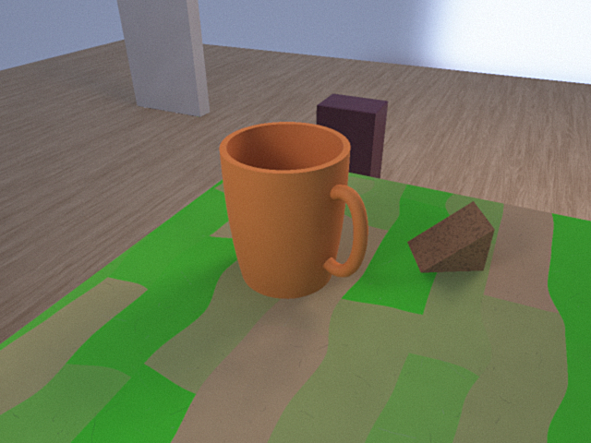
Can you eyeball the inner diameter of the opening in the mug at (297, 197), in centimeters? 8
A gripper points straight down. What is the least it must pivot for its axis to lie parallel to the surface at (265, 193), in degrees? 1
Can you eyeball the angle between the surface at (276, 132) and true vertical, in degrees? 0
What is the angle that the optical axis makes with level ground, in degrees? 32
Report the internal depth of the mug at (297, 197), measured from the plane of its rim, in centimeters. 11
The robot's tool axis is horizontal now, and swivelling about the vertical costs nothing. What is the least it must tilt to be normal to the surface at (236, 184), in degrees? 1
